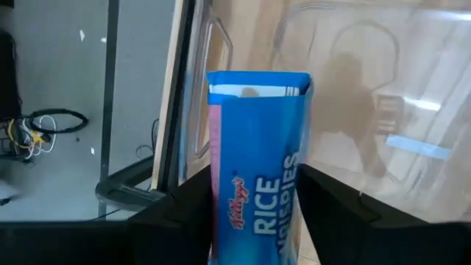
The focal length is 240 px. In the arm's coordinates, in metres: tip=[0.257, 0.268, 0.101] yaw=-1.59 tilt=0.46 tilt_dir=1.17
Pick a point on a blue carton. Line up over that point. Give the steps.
Blue carton: at (257, 157)
Going straight down, the gripper lands at: (259, 176)
Gap right in the picture ≈ 0.012 m
Gap up in the picture ≈ 0.019 m
Picture right, in the arm's axes = (cos(yaw), sin(yaw)) = (cos(-1.59), sin(-1.59)) = (-0.019, -1.000)
Picture up, in the arm's axes = (-sin(yaw), cos(yaw)) = (1.000, -0.019)
Move = gap right · picture right + gap up · picture up = 0.012 · (-0.019, -1.000) + 0.019 · (1.000, -0.019) = (0.019, -0.012) m
New position = tip + move = (0.257, 0.268) + (0.019, -0.012) = (0.276, 0.256) m
Distance to move = √(0.019² + (-0.012)²) = 0.022 m
Lined up before moving (within 0.02 m)? 0.022 ≥ 0.02, so no
